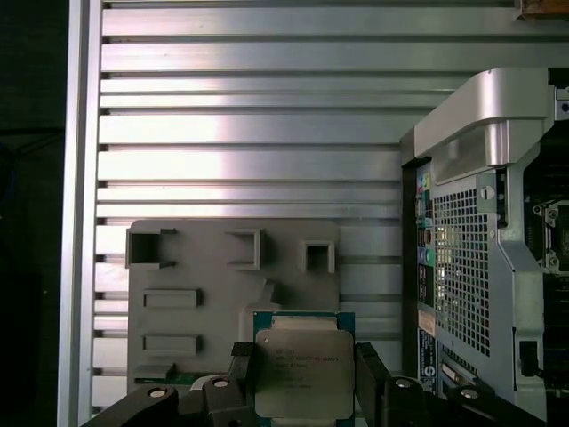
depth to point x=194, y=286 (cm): 36.6
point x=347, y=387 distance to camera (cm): 14.9
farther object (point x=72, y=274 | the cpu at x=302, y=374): point x=72, y=274
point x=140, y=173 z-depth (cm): 37.9
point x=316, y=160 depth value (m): 0.375
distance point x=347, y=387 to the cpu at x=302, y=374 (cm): 2.0
